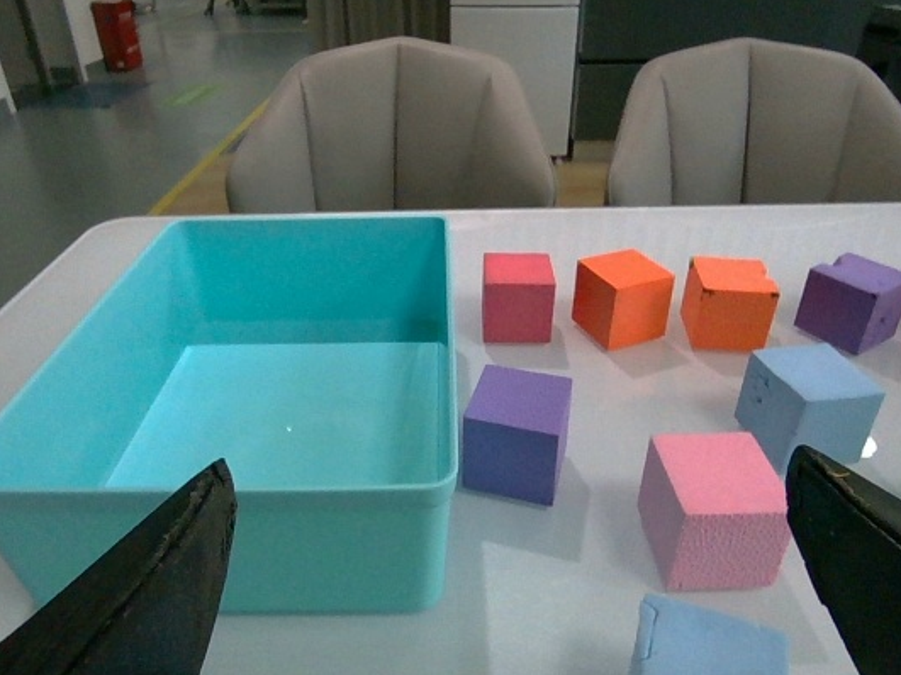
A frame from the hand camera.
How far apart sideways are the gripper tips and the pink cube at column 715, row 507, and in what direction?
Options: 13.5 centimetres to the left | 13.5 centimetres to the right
13.5 centimetres to the right
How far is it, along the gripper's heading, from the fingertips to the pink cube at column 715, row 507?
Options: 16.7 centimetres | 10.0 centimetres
16.7 centimetres
